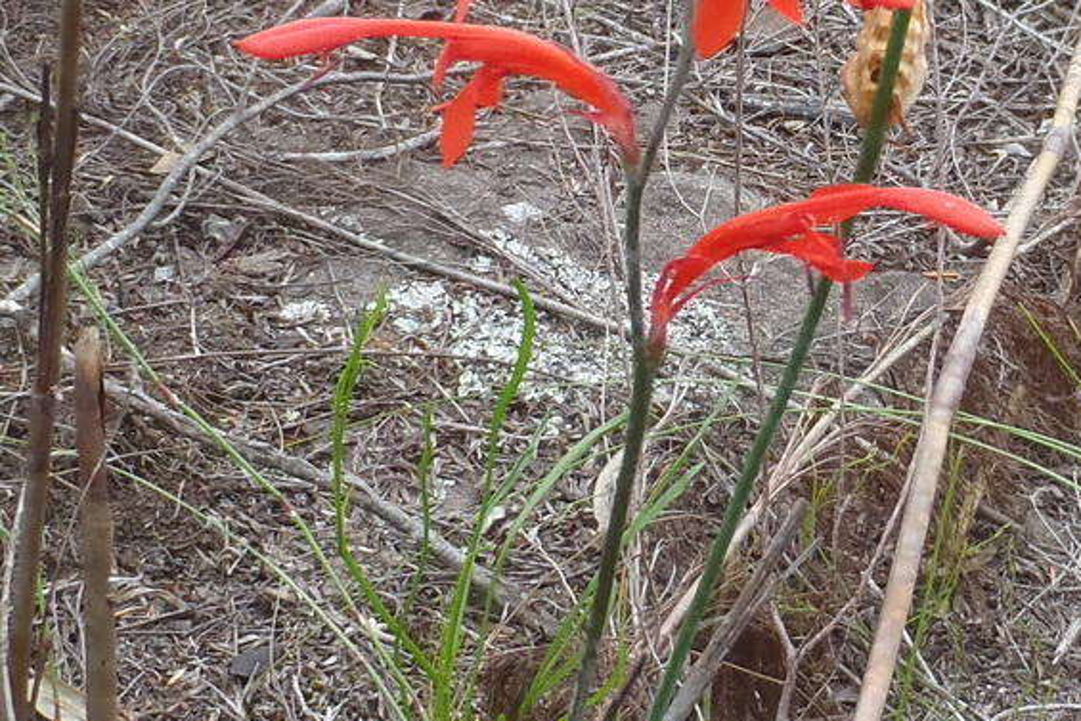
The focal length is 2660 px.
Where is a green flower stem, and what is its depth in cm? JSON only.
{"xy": [682, 58], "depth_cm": 31.7}
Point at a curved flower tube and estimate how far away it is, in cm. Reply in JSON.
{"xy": [463, 52], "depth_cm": 34.1}
